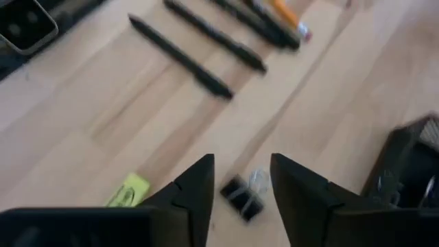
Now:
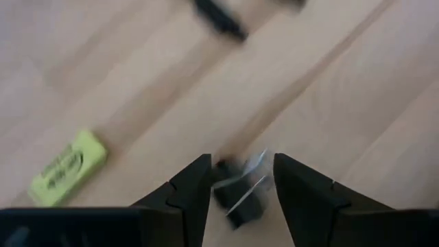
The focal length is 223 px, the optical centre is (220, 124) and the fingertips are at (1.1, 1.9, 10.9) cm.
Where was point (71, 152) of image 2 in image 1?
[124, 189]
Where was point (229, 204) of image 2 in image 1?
[241, 207]
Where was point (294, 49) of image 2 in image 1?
[264, 101]
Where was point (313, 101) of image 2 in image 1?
[279, 135]
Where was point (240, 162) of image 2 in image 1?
[242, 179]
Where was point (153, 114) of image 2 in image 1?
[177, 155]
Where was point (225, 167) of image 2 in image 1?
[232, 183]
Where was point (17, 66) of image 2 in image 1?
[66, 132]
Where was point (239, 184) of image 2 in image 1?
[245, 193]
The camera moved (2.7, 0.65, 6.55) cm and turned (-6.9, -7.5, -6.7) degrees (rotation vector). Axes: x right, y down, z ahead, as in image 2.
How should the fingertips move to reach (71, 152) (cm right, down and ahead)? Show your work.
In image 1: (124, 189)
Lens distortion: small
With the camera's turn undone = (124, 189) rotated by (6.9, 7.5, 6.7) degrees = (154, 149)
Disparity in x = 154 - 71 = 83 px
Pixels from centre = 154 - 220 = -66 px
Depth = (focal length × move right - pixels from centre × move ahead) / disparity = (223 × 2.7 - (-66) × 6.55) / 83 = (602.1 - (-432.3)) / 83 = 1034.4 / 83 = 12.5 cm
Right of the camera = (x - centre x) × depth / focal length = (71 - 220) × 12.5 / 223 = -8.4 cm
Down from the camera = (y - centre y) × depth / focal length = (152 - 124) × 12.5 / 223 = 1.6 cm
From the fingertips = (right, down, depth) - fingertips = (-8.4, 1.6, 12.5) - (1.1, 1.9, 10.9) = (-9.5, -0.3, 1.6) cm
Between the fingers? no
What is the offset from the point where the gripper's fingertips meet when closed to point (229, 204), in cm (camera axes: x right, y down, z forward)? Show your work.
In image 1: (241, 207)
Lens distortion: small
With the camera's turn undone = (241, 207) rotated by (6.9, 7.5, 6.7) degrees = (261, 182)
Disparity in x = 261 - 229 = 32 px
Pixels from centre = 261 - 220 = 41 px
Depth = (focal length × move right - pixels from centre × move ahead) / disparity = (223 × 2.7 - 41 × 6.55) / 32 = (602.1 - 268.55) / 32 = 333.55 / 32 = 10.4 cm
Right of the camera = (x - centre x) × depth / focal length = (229 - 220) × 10.4 / 223 = 0.4 cm
Down from the camera = (y - centre y) × depth / focal length = (204 - 124) × 10.4 / 223 = 3.7 cm
From the fingertips = (right, down, depth) - fingertips = (0.4, 3.7, 10.4) - (1.1, 1.9, 10.9) = (-0.7, 1.8, -0.5) cm
Between the fingers? maybe
